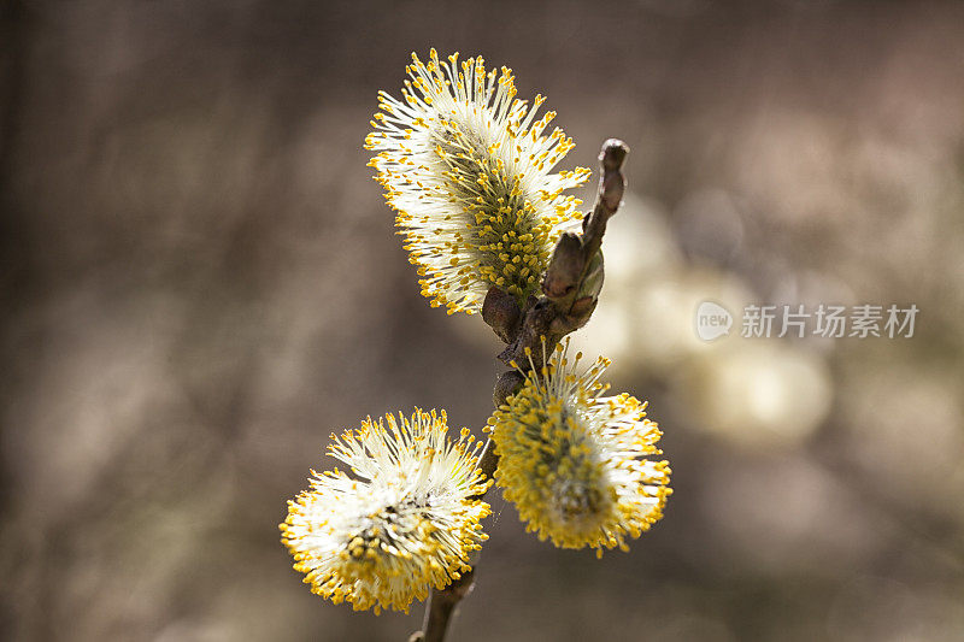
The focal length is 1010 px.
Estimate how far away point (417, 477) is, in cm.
13.4
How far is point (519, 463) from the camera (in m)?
0.120
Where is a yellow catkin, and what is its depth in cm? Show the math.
Position in the image: (471, 180)
Edges: (433, 49), (510, 293)
Size in the image = sqrt((510 - 433)^2 + (293 - 49)^2) = 256 px
Physical size: about 3.5 cm
Distance = focal length * physical size / size in the image = 1010 * 3.5 / 256 = 13.8 cm
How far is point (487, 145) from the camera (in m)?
0.138
